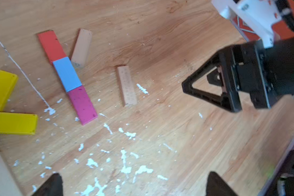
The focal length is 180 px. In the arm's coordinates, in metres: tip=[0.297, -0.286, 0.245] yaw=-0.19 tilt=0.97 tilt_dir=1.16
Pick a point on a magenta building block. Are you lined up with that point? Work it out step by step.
Magenta building block: at (82, 105)
Where the gripper would land if lowered straight down: (92, 177)
Gap right in the picture ≈ -0.029 m
Gap up in the picture ≈ 0.105 m
Picture right, in the arm's axes = (cos(yaw), sin(yaw)) = (cos(-0.19), sin(-0.19)) = (0.982, -0.189)
Picture up, in the arm's axes = (-sin(yaw), cos(yaw)) = (0.189, 0.982)
Move = gap right × picture right + gap up × picture up = -0.029 × (0.982, -0.189) + 0.105 × (0.189, 0.982) = (-0.009, 0.109) m
Goal = tip + move = (0.297, -0.286) + (-0.009, 0.109) = (0.288, -0.177) m
Distance to move = √((-0.009)² + 0.109²) = 0.109 m
Lined up (within 0.02 m)? 0.109 ≥ 0.02, so no
